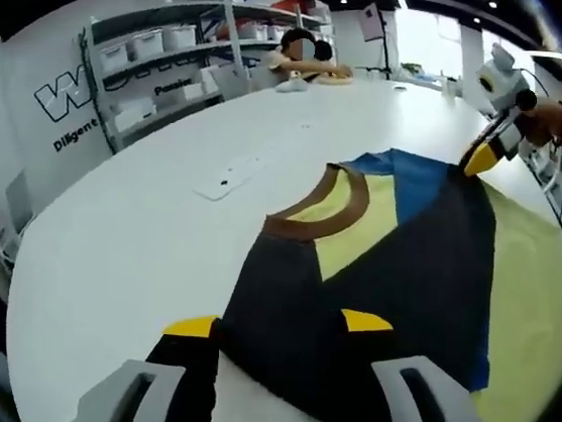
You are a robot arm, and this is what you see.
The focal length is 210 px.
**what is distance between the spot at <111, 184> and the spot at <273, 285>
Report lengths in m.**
My estimate is 0.46 m.

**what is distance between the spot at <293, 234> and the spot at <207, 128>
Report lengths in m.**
My estimate is 0.48 m.

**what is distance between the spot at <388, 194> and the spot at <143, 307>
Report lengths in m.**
My estimate is 0.27 m.

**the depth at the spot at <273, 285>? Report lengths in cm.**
Looks like 15 cm.

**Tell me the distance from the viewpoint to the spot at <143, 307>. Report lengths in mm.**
The spot at <143, 307> sits about 144 mm away.

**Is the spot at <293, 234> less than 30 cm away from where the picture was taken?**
yes

